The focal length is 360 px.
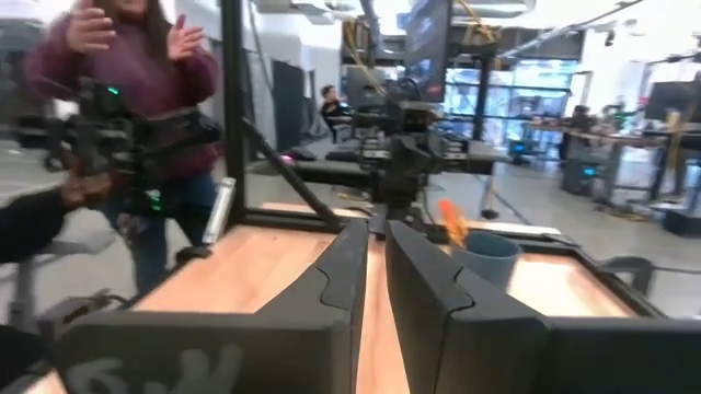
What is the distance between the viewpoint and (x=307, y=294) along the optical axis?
0.06 metres

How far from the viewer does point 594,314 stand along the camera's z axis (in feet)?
1.73

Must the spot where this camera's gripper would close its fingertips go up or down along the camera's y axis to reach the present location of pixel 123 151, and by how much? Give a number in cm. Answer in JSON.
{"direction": "up", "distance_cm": 11.6}

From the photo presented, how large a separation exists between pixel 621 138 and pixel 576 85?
56.25 inches

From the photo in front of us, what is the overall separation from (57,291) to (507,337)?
2524 mm

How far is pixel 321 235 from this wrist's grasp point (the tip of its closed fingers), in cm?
66.6

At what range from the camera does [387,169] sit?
0.58m

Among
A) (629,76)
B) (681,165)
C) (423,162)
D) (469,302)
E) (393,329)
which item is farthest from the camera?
(629,76)

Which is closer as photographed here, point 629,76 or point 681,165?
point 681,165

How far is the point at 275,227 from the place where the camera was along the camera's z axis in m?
0.80

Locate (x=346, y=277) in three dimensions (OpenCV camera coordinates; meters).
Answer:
(0.000, 0.015, 0.069)

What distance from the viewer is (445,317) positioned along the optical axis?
6.3 cm

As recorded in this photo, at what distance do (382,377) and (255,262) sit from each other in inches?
12.98

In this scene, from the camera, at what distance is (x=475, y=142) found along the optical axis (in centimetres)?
140.8

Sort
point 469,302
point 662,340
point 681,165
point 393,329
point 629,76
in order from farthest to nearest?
point 629,76 > point 681,165 > point 393,329 > point 469,302 > point 662,340

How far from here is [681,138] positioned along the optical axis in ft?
12.04

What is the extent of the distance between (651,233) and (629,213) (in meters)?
0.55

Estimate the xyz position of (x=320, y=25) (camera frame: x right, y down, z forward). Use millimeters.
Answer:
(-372, -2351, 4794)

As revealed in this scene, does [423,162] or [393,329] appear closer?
[393,329]

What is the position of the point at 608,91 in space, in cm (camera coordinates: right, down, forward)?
(372.1, -153.4, 500.7)

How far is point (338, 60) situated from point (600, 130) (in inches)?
140.59

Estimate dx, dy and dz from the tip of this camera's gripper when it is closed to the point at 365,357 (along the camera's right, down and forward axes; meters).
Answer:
(0.010, 0.168, 0.307)

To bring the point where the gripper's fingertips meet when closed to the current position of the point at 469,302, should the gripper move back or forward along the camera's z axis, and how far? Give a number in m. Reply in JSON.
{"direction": "back", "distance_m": 0.048}

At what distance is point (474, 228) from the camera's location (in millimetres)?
847

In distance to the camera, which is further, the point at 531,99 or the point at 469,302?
the point at 531,99

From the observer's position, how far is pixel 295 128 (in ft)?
18.54

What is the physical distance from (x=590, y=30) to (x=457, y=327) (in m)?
6.55
